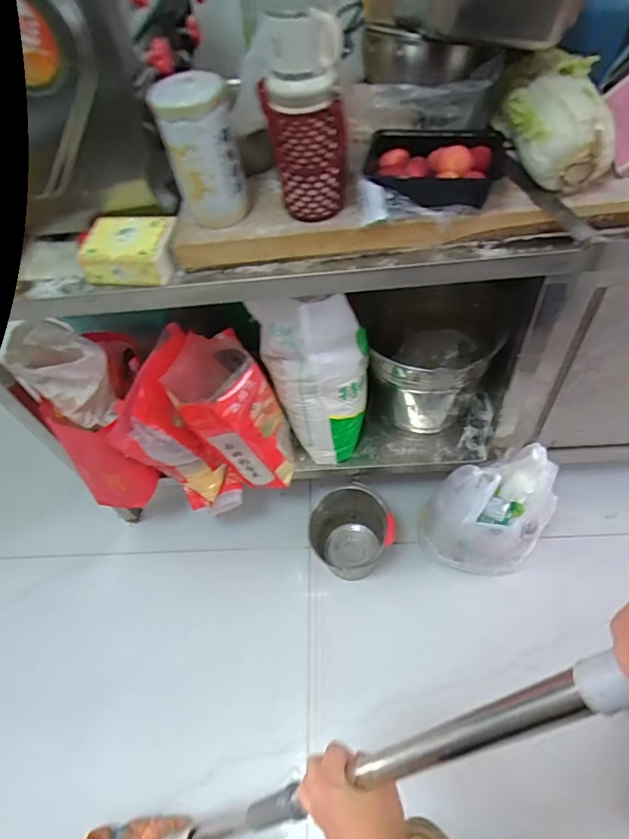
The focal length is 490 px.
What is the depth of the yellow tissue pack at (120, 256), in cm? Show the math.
Edges: (77, 255), (171, 255)
Real size ≈ 13.7 cm
Apparent size = 171 - 77 = 94 px
Depth = focal length · real size / apparent size = 490 · 13.7 / 94 = 71.4 cm
